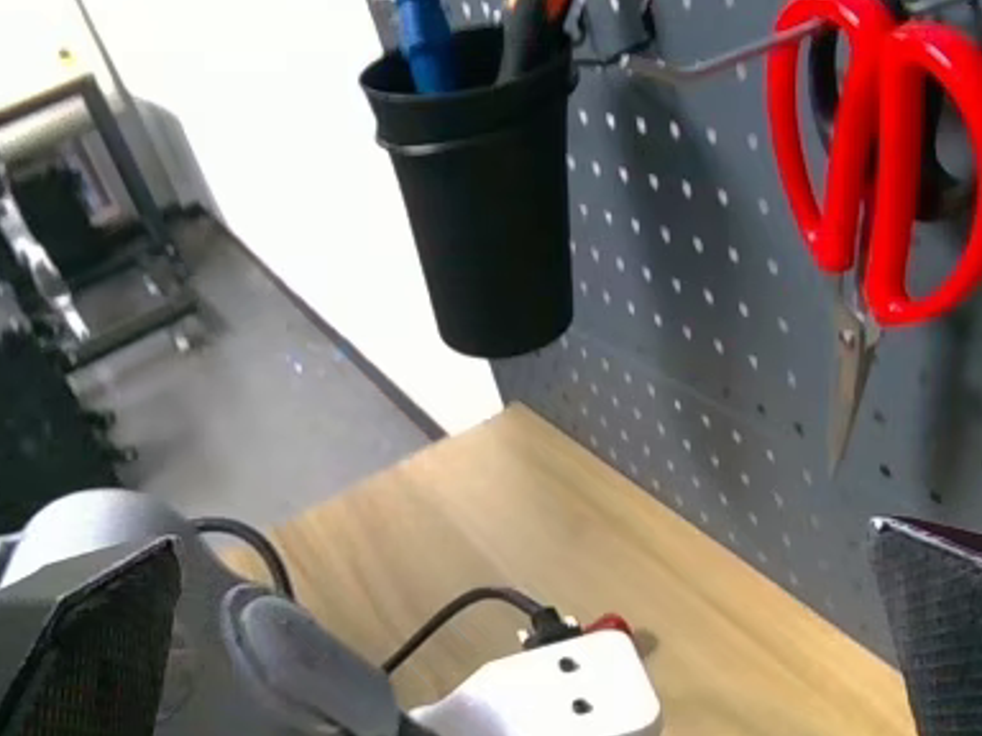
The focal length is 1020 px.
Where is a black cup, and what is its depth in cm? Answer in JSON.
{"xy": [476, 154], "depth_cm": 36.8}
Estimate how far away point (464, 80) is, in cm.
39.2
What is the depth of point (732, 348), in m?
0.434
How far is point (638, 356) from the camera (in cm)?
53.1
